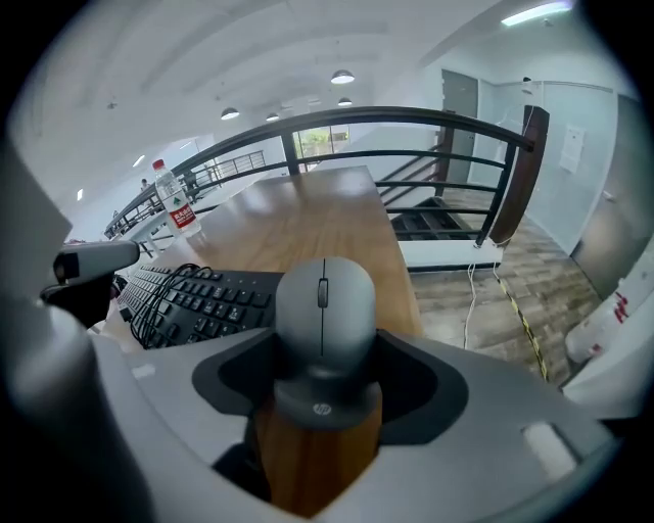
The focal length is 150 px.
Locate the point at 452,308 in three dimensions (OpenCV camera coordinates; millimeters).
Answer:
(817, 335, 817)

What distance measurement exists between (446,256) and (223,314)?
1.381 m

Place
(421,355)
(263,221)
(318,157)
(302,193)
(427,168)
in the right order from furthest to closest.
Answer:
1. (427,168)
2. (318,157)
3. (302,193)
4. (263,221)
5. (421,355)

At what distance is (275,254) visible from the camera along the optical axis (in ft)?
0.774

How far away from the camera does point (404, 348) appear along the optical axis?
0.245ft

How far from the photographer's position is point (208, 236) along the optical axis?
33.4 cm

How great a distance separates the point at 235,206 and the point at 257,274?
1.458ft

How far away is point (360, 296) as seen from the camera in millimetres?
100

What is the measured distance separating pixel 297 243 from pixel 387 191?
234.1 cm

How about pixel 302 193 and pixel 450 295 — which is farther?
pixel 450 295

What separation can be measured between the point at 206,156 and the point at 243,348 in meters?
1.232

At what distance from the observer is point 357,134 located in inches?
68.60

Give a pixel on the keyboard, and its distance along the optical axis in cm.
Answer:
[199, 295], 14.8 cm

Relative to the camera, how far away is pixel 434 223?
1711 mm

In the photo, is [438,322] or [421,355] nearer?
[421,355]

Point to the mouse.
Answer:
[322,305]

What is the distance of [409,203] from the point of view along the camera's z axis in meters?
2.191

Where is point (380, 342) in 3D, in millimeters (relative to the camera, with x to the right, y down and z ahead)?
(37, 58, 95)

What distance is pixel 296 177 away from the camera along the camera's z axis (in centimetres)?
66.7

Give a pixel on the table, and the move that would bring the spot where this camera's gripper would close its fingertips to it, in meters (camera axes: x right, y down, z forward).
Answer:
(308, 220), offset (-0.031, -0.130, 0.201)
